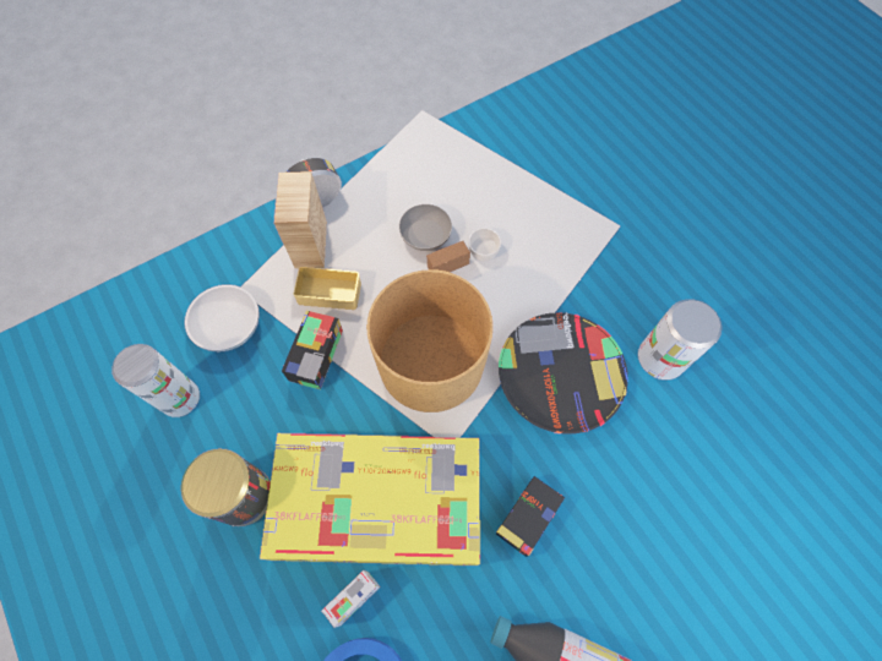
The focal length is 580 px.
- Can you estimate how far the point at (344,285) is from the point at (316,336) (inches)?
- About 4.3 in.
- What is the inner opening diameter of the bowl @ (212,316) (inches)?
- About 3.7 in.
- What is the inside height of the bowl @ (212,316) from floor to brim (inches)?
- About 1.0 in.
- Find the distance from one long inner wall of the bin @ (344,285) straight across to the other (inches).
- About 1.8 in.
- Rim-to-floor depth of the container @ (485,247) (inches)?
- About 0.8 in.
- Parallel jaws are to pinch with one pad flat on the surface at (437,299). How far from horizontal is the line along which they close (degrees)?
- About 2 deg.
